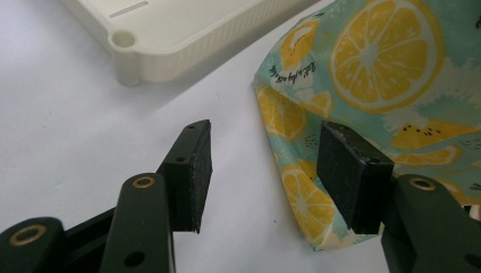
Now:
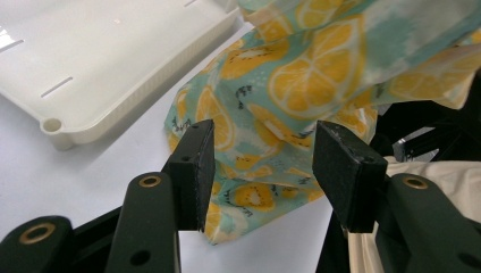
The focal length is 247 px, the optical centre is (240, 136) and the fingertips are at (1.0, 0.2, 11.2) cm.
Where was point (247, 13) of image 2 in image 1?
out of view
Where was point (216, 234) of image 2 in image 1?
[326, 236]
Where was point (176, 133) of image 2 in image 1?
[275, 85]
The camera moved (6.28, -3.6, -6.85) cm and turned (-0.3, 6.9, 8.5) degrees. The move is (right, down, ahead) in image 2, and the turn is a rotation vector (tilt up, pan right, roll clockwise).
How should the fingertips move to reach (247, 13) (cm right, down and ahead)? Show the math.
In image 1: out of view, so can't triangulate
Estimated depth ≈ 13.8 cm
Right of the camera = (x − centre x) × depth ÷ focal length = (247 − 240) × 13.8 ÷ 247 = 0.4 cm
Down from the camera = (y − centre y) × depth ÷ focal length = (13 − 136) × 13.8 ÷ 247 = -6.9 cm
From the fingertips = (right, down, depth) − fingertips = (0.4, -6.9, 13.8) − (1.0, 0.2, 11.2) = (-0.6, -7.1, 2.6) cm
Would the fingertips close on that exact spot? no
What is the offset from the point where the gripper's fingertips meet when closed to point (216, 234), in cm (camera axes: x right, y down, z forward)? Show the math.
In image 1: (326, 236)
Lens distortion: small
Corrected for the turn = (326, 236) rotated by (0.3, -6.9, -8.5) degrees = (307, 220)
Disparity in x = 307 − 216 = 91 px
Pixels from centre = 307 − 240 = 67 px
Depth = (focal length × move right − pixels from centre × move ahead) ÷ disparity = (247 × 6.28 − 67 × (-6.85)) ÷ 91 = (1551.16 − (-458.95)) ÷ 91 = 2010.11 ÷ 91 = 22.1 cm
Right of the camera = (x − centre x) × depth ÷ focal length = (216 − 240) × 22.1 ÷ 247 = -2.1 cm
Down from the camera = (y − centre y) × depth ÷ focal length = (234 − 136) × 22.1 ÷ 247 = 8.8 cm
From the fingertips = (right, down, depth) − fingertips = (-2.1, 8.8, 22.1) − (1.0, 0.2, 11.2) = (-3.1, 8.6, 10.9) cm
Would the fingertips close on that exact spot? no
